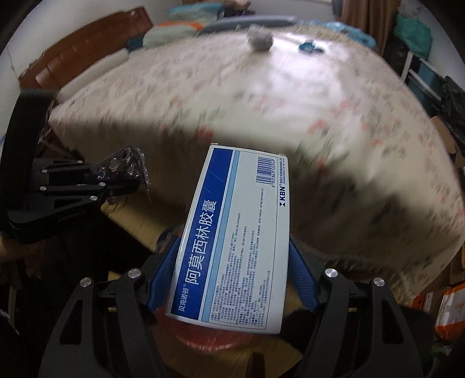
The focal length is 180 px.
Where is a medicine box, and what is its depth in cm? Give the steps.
Pixel: (232, 241)
Edges: (183, 230), (289, 249)
Size in pixels = √((289 - 183)² + (249 - 230)²) = 108 px
Physical size ≈ 6.5 cm
Distance from the camera = focal length · physical size / size in pixels = 180 · 6.5 / 108 = 10.8 cm
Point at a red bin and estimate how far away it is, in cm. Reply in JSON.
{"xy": [209, 334], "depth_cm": 32.1}
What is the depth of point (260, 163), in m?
0.14
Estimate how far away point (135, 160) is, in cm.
16.4
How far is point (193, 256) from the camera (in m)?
0.10
